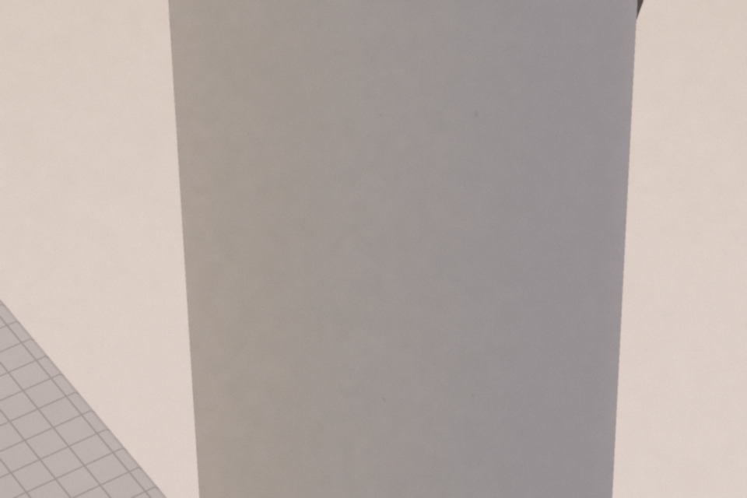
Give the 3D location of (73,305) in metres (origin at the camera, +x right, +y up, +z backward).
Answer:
(-0.285, -0.054, -2.494)

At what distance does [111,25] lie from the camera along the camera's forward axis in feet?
9.302

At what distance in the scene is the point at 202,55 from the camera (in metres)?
0.425

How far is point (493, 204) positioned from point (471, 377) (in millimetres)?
34

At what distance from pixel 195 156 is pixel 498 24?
0.063 meters

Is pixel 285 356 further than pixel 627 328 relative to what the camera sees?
No

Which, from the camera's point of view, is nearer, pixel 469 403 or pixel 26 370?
pixel 469 403

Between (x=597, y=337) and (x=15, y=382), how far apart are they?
61.0 centimetres

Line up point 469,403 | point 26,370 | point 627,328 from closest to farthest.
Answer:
point 469,403 → point 26,370 → point 627,328

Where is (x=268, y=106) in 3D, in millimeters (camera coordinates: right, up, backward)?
(-17, 23, -419)

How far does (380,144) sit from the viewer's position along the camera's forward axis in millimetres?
415

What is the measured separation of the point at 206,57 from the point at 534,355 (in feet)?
0.251

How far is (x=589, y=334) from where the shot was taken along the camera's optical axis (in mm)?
455

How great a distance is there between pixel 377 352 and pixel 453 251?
0.92 inches

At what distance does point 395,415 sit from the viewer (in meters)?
0.445

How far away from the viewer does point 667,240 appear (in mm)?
2554

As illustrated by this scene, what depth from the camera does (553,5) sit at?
410 mm

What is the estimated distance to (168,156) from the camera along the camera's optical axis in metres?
2.662

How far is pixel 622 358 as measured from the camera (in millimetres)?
2429

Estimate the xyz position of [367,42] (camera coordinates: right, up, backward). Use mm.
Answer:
(-1, 32, -405)

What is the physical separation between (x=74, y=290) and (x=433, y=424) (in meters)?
2.085

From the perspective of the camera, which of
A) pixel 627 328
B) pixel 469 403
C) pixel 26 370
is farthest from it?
pixel 627 328

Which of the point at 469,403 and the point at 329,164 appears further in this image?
the point at 469,403
